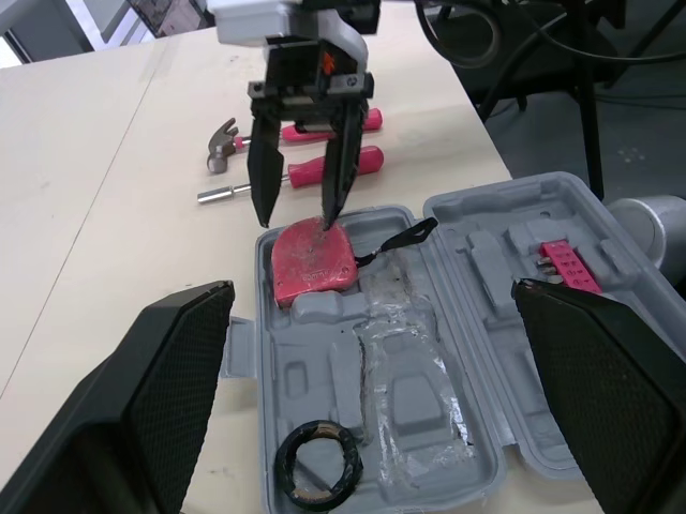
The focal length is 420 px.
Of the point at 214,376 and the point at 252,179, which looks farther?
the point at 252,179

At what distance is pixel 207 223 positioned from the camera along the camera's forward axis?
365 mm

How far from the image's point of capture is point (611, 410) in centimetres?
6.7

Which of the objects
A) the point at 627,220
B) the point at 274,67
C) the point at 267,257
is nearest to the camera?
the point at 274,67

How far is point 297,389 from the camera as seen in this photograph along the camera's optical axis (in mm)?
241

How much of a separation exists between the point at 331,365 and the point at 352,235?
0.347ft

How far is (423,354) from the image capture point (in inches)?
9.66

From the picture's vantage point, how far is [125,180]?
0.433 metres

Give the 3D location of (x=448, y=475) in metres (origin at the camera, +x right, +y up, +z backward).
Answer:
(0.052, -0.107, -0.203)

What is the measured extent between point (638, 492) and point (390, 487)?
0.161 meters

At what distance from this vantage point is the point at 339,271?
285 millimetres

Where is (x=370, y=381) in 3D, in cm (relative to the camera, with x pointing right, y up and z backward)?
(1.6, -7.1, -24.0)

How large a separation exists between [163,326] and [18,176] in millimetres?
540

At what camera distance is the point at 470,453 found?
0.208 metres

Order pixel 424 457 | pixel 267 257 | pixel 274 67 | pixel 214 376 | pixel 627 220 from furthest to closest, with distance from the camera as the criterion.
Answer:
1. pixel 627 220
2. pixel 267 257
3. pixel 274 67
4. pixel 424 457
5. pixel 214 376

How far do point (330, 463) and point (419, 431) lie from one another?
49 mm

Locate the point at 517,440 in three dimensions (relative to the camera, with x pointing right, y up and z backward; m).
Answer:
(0.086, -0.091, -0.206)

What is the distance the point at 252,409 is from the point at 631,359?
0.724ft

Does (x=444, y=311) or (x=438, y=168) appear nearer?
(x=444, y=311)

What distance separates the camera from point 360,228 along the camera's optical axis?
1.038 ft

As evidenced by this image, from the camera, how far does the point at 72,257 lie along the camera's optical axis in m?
0.369

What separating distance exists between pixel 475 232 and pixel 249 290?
16.5 cm

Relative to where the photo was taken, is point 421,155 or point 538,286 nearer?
point 538,286
